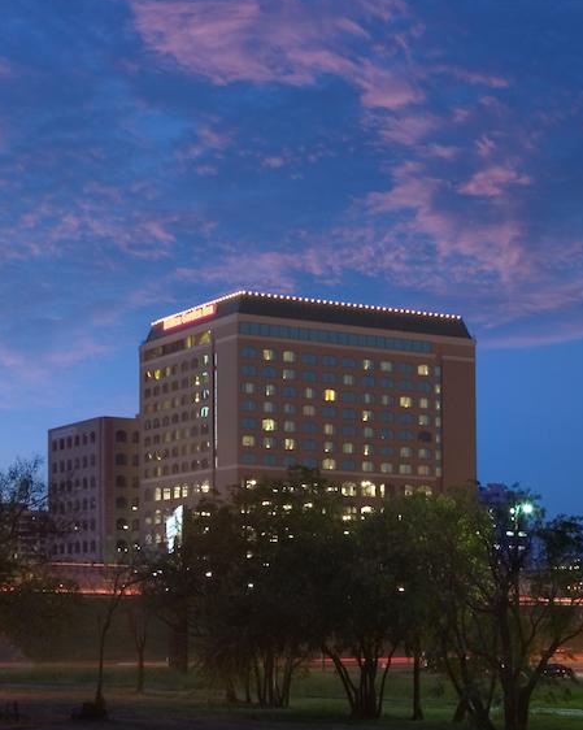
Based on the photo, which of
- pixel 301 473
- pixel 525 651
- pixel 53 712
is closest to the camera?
pixel 525 651

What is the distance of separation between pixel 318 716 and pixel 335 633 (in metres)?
4.68

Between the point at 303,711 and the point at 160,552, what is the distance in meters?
18.7

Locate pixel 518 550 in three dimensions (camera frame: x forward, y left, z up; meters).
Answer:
(41.87, -6.79, -5.54)

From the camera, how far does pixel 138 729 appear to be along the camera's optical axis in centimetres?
4144

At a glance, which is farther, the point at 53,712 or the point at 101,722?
the point at 53,712

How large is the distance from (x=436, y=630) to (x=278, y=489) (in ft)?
59.6

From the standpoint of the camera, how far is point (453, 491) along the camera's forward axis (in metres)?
46.4

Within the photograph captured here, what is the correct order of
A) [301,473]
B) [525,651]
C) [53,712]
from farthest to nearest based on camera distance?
[301,473]
[53,712]
[525,651]

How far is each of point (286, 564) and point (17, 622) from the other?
1181 cm

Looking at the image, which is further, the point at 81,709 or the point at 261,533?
the point at 261,533

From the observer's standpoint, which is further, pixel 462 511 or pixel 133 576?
pixel 133 576

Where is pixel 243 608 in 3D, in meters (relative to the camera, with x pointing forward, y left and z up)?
(51.24, 1.76, -8.92)

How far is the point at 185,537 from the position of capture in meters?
66.7

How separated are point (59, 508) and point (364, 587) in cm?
1226

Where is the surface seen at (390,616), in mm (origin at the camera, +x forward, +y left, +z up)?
(46261, -3258, -8302)

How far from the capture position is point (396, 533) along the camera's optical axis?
151 ft

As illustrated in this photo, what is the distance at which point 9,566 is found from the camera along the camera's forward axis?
50.6 m

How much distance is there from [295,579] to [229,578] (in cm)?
597

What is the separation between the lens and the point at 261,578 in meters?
51.5

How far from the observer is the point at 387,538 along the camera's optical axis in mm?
46601

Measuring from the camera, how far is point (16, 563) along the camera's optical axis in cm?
5177

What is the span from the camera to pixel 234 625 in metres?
51.3
